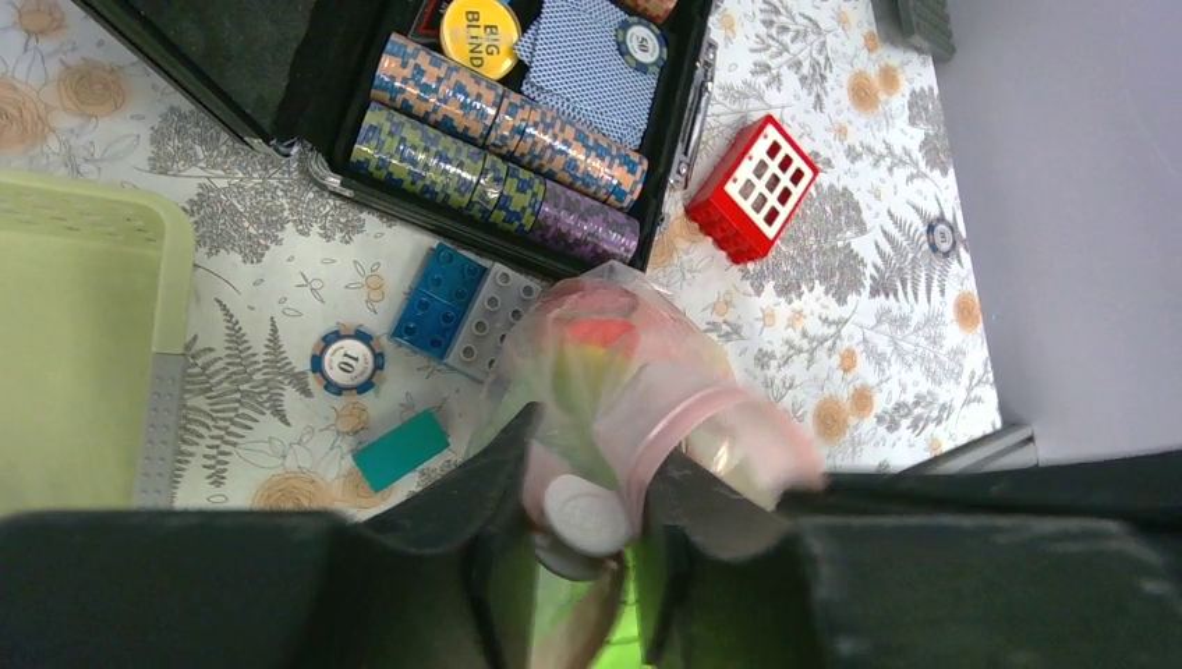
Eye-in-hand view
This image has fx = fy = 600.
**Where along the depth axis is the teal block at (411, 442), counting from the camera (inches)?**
13.8 inches.

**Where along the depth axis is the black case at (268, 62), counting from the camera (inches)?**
11.3 inches.

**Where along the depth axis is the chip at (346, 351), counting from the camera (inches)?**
13.5 inches.

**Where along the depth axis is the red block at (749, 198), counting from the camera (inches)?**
17.3 inches.

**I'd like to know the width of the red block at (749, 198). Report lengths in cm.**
6.8 centimetres.

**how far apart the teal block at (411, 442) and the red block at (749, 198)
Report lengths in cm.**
28.9 centimetres.

